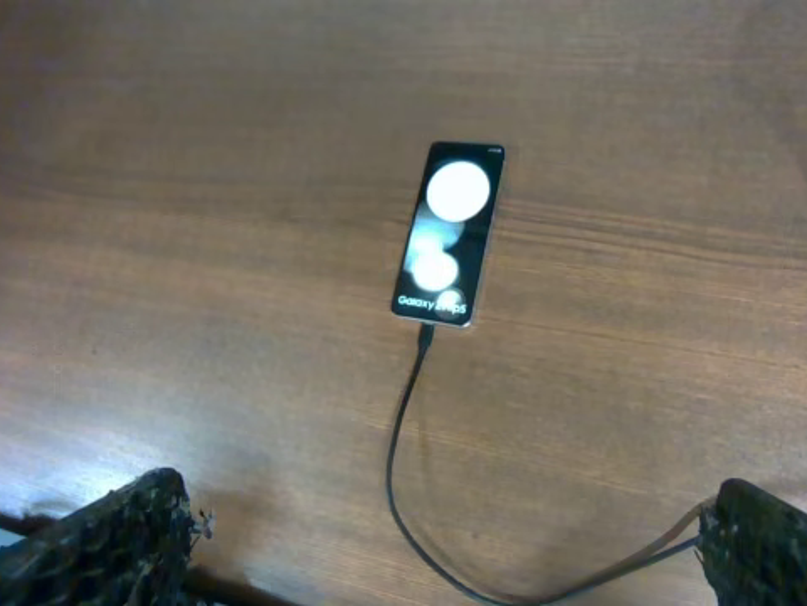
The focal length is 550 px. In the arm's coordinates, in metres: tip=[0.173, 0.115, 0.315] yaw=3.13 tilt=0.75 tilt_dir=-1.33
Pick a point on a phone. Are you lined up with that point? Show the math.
Phone: pixel (437, 280)
Spot straight below the gripper: (557, 475)
Offset right in the image: about -0.094 m
Offset up in the image: about 0.158 m
Image right, in the arm's axes = (cos(yaw), sin(yaw)) = (cos(3.13), sin(3.13)) = (-1.000, 0.012)
Image up, in the arm's axes = (-sin(yaw), cos(yaw)) = (-0.012, -1.000)
Move = offset right * image right + offset up * image up = -0.094 * (-1.000, 0.012) + 0.158 * (-0.012, -1.000) = (0.092, -0.159) m
Goal = tip + move = (0.173, 0.115) + (0.092, -0.159) = (0.265, -0.044) m
Distance to move = sqrt(0.092^2 + (-0.159)^2) = 0.184 m
Lined up (within 0.02 m)? 0.184 >= 0.02, so no
